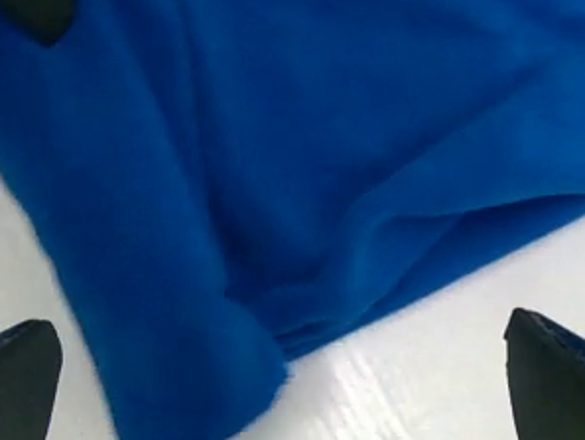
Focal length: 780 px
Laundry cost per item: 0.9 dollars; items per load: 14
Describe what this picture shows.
A blue cloth with folds in it lies on a white surface, with dark gripper fingertips showing at the lower left and right edges.
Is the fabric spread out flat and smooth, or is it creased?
The fabric is creased, with folds in it.
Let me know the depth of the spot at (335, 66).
The depth is 26.6 cm.
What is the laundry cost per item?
0.9 dollars
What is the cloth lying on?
a white surface
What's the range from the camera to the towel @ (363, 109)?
About 26.6 cm.
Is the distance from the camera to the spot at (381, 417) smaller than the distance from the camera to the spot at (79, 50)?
No
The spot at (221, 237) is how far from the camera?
I'd say 25.4 cm.
